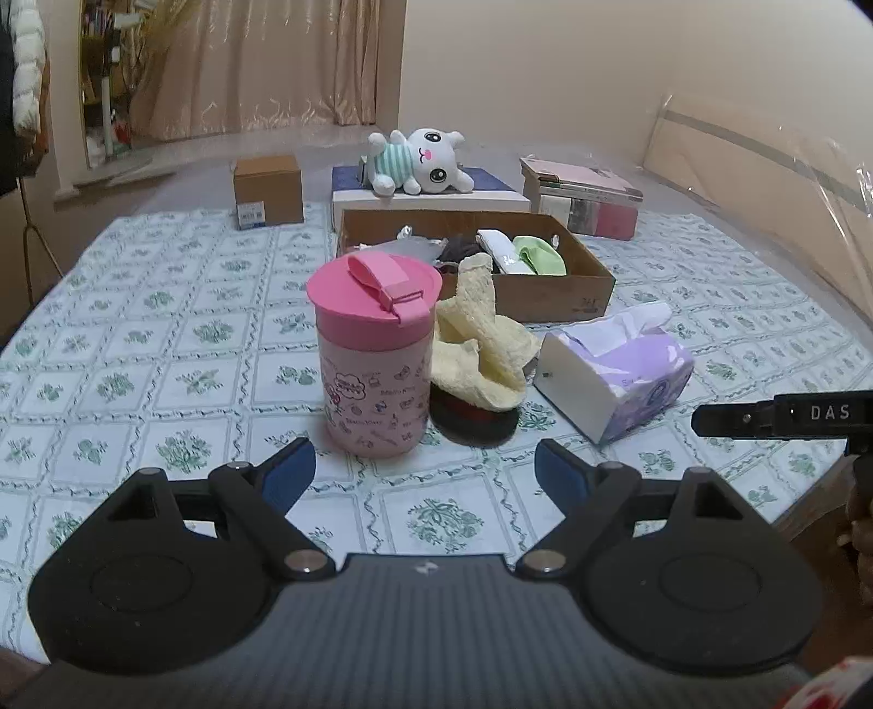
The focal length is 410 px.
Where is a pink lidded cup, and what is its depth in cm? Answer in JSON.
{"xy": [375, 355], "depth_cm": 25.6}
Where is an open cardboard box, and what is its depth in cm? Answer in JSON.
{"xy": [562, 295], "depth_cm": 46.1}
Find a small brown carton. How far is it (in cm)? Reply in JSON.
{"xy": [268, 188], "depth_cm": 63.5}
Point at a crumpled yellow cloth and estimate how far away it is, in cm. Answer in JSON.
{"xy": [480, 349], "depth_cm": 35.9}
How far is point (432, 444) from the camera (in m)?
0.33
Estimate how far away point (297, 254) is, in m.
0.58
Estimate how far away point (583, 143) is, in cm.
155.9
